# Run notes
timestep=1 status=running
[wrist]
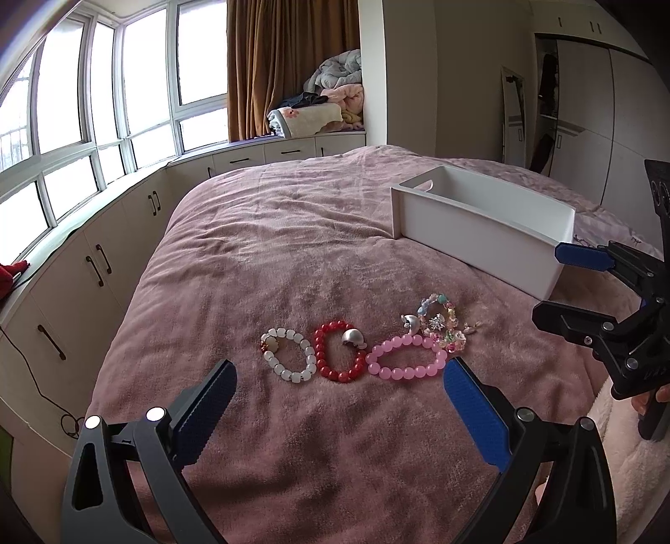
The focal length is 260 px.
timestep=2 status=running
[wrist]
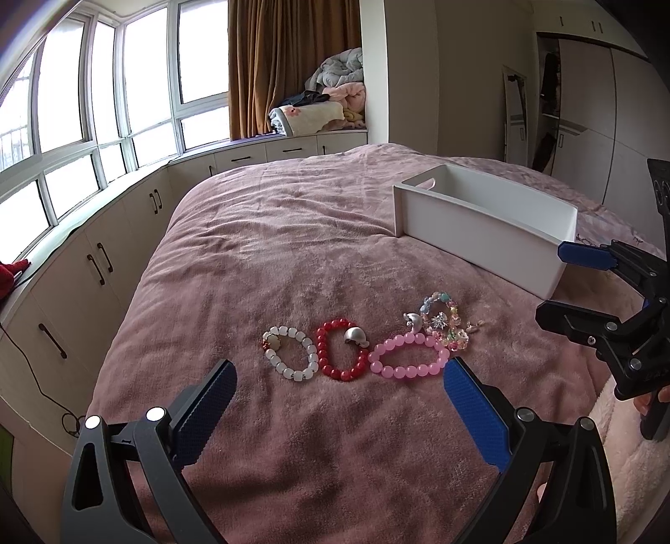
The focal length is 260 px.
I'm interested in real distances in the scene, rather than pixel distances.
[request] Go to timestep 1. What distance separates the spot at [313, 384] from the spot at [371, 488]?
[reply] 113 millimeters
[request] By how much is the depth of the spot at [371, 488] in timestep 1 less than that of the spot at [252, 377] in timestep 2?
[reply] 79 millimeters
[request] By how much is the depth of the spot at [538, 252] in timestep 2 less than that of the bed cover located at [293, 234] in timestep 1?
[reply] 183 millimeters
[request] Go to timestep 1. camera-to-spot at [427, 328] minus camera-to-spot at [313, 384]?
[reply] 45 millimeters
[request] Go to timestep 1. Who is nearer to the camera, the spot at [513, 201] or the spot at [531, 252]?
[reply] The spot at [531, 252]
